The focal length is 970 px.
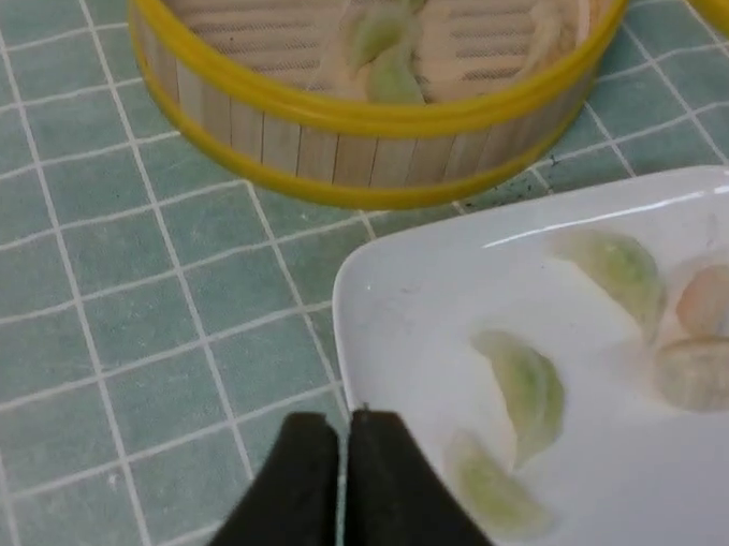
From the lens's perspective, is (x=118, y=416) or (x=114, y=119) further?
(x=114, y=119)

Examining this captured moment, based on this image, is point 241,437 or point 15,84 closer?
point 241,437

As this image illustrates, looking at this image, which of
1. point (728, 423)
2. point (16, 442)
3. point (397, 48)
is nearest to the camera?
point (16, 442)

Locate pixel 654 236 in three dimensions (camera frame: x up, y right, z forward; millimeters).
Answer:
(18, 142, 482)

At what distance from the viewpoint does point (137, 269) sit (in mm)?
452

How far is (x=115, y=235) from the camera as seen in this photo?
0.46 meters

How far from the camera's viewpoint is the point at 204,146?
48.0 cm

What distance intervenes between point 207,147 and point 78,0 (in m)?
0.13

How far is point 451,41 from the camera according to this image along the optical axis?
49.7 centimetres

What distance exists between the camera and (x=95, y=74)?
50.5 centimetres

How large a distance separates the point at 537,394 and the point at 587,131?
0.17 meters

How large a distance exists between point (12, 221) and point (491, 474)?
0.25 m

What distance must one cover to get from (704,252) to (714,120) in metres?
0.09

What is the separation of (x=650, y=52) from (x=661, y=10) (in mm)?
36

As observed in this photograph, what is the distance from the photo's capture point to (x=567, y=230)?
476mm

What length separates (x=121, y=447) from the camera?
409mm

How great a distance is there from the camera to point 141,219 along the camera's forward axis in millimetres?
465

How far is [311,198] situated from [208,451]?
137 millimetres

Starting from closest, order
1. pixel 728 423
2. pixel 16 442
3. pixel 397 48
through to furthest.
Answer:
pixel 16 442 < pixel 728 423 < pixel 397 48

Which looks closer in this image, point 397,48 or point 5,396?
point 5,396

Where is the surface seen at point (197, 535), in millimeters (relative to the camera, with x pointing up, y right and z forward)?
(-107, -68, 395)

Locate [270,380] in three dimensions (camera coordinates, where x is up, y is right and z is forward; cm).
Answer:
(-4.8, -4.2, 43.0)

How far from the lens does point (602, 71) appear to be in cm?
54.4
